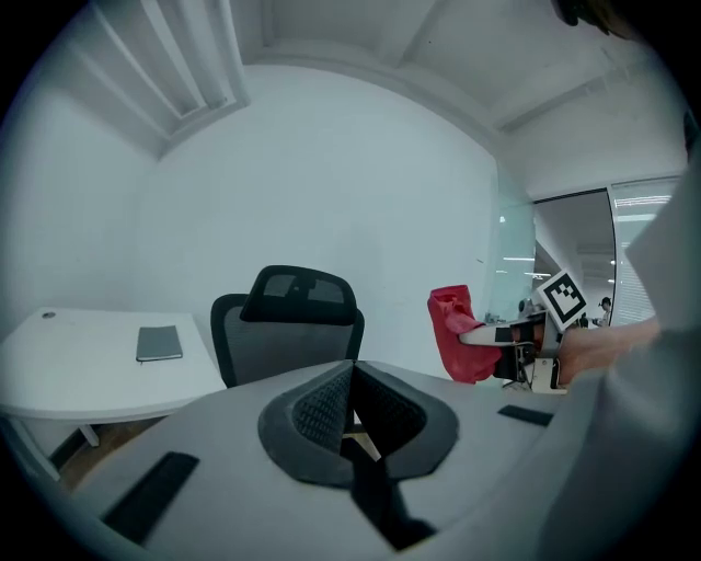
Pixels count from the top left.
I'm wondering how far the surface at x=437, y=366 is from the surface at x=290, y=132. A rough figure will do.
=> My estimate is 184 centimeters.
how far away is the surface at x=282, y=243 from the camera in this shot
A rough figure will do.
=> Estimated at 78 centimeters.
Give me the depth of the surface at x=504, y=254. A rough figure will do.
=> Depth: 118 centimeters.
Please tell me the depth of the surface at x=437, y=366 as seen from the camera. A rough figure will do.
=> I'd say 107 centimeters.
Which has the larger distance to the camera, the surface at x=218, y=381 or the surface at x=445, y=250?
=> It's the surface at x=445, y=250.
